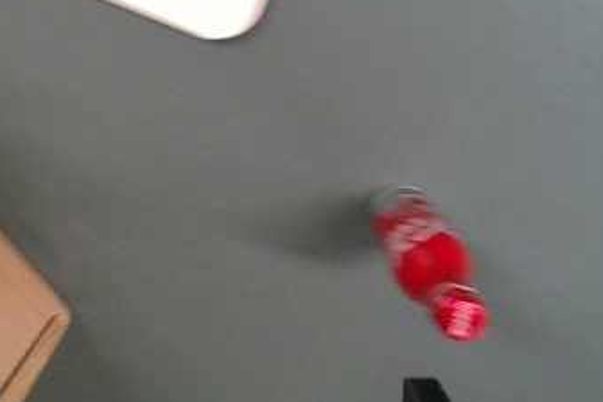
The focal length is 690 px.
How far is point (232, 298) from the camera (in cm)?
59.9
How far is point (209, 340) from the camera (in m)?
0.610
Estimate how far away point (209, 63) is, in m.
0.552
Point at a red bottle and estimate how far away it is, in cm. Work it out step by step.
Pixel: (428, 253)
Edge pixels: (397, 281), (465, 247)
Size in the image = sqrt((465 - 397)^2 + (281 - 247)^2) = 76 px
Physical size: about 4.9 cm
Distance from the camera = focal length * physical size / size in the image = 690 * 4.9 / 76 = 44.5 cm
